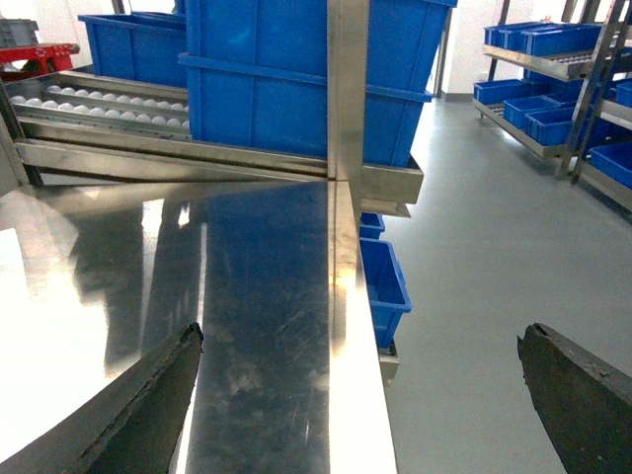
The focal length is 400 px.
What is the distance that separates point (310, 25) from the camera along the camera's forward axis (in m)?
0.685

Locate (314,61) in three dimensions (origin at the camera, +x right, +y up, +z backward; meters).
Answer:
(-0.014, 0.337, -0.717)

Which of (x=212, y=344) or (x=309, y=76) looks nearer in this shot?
(x=212, y=344)

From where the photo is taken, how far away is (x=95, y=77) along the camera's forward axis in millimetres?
1117

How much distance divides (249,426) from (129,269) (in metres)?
0.283

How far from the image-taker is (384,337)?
1.092 metres

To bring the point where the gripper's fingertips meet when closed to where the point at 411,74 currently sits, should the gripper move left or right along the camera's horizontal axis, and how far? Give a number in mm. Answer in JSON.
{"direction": "right", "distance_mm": 155}

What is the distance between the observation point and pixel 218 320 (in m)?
0.408

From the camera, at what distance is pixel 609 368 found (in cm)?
7.9

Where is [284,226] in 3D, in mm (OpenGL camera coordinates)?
(-56, 29, -596)

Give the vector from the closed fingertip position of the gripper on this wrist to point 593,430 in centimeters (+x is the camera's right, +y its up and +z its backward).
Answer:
(4.3, -1.3, 2.6)

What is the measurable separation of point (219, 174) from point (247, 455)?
563 mm

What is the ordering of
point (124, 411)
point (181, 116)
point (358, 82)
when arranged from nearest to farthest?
point (124, 411), point (358, 82), point (181, 116)

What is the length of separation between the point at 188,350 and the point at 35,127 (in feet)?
2.832

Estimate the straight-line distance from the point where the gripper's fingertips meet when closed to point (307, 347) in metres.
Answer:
0.285

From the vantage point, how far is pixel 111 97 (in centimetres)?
106.8

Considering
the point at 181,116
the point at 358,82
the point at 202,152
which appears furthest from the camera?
the point at 181,116

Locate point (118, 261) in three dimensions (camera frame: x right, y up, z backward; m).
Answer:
(-0.261, -0.020, -0.506)

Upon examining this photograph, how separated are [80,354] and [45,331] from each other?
5.8 centimetres

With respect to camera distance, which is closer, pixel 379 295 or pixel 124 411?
pixel 124 411

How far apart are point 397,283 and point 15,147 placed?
0.929 metres

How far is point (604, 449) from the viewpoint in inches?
2.88

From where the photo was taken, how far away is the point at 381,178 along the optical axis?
0.796m

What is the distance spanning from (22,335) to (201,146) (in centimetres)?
46.1

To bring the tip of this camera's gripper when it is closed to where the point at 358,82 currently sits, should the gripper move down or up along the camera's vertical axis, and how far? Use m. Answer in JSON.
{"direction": "up", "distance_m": 0.292}

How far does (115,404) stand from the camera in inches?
2.85

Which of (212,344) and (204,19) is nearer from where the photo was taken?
(212,344)
